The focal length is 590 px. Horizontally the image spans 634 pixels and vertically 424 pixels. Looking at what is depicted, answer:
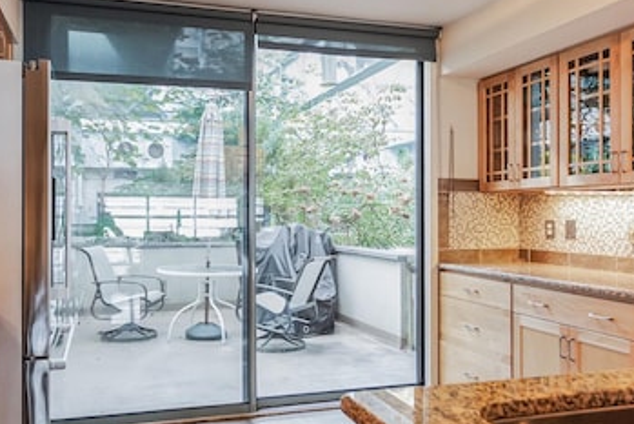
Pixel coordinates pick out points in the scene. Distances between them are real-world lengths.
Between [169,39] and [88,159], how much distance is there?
0.83 metres

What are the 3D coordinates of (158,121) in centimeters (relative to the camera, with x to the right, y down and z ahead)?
(-94, -54, 340)

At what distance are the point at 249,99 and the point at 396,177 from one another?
51.6 inches

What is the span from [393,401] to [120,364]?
285 centimetres

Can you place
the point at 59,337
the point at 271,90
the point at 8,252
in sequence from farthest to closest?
1. the point at 271,90
2. the point at 59,337
3. the point at 8,252

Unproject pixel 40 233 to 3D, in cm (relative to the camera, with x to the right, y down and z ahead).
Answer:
(-103, 8, 213)

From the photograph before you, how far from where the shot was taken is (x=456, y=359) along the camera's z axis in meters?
3.71

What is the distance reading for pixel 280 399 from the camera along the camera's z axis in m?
3.73

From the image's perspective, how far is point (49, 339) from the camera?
2175 millimetres

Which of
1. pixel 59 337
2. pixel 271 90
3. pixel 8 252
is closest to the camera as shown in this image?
pixel 8 252

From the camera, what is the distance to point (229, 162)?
11.6 ft

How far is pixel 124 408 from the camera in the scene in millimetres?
3379

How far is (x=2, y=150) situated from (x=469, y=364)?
2.76 m

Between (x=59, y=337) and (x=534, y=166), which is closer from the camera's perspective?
(x=59, y=337)

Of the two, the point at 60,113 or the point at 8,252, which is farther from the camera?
the point at 60,113

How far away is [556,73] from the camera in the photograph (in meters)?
3.31

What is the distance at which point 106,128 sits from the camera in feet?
10.8

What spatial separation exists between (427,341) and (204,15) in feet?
8.11

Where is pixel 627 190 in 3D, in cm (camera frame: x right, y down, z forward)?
(162, -12, 326)

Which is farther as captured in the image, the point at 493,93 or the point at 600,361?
the point at 493,93

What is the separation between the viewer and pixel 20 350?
6.83 feet

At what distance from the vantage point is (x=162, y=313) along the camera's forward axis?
3.59 metres

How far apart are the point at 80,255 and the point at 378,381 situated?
2.15 m
